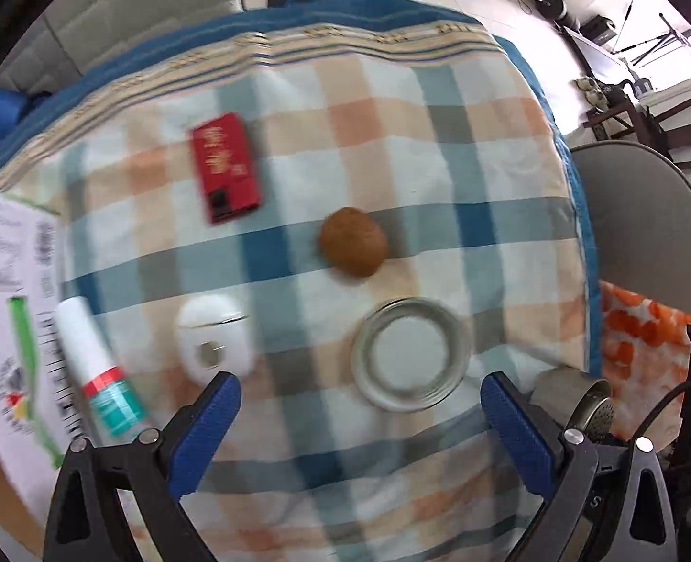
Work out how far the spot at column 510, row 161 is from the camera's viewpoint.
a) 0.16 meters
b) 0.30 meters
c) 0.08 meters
a) 0.16 meters
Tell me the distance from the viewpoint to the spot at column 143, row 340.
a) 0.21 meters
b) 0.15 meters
b) 0.15 meters
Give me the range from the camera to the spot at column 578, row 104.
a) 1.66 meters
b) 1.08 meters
b) 1.08 meters
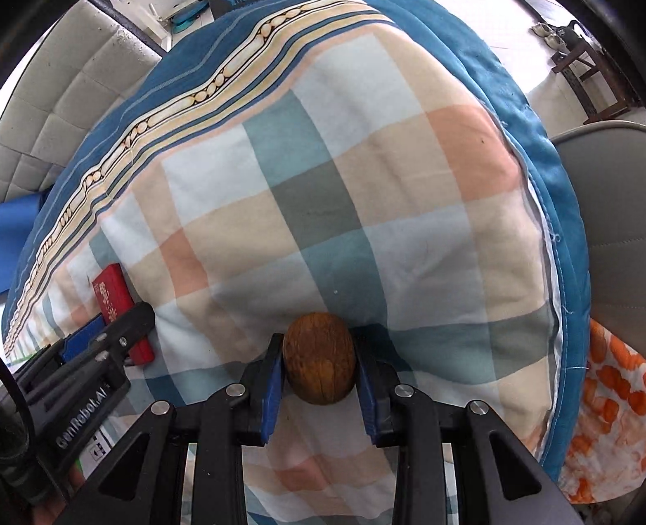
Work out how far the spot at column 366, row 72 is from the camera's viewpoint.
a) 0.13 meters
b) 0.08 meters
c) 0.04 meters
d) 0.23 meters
b) 0.08 meters
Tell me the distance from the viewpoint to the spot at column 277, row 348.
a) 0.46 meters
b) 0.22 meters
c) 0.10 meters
c) 0.10 meters
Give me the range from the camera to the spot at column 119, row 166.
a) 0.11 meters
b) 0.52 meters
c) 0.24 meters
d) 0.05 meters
a) 0.11 meters
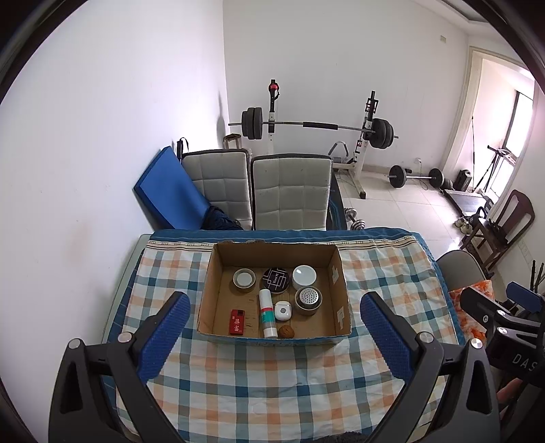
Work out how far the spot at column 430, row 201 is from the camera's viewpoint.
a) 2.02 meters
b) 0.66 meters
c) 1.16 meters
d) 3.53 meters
a) 2.02 meters
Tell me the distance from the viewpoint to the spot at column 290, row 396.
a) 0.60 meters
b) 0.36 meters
b) 0.36 meters
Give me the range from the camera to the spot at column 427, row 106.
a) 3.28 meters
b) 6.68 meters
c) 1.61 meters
c) 1.61 meters
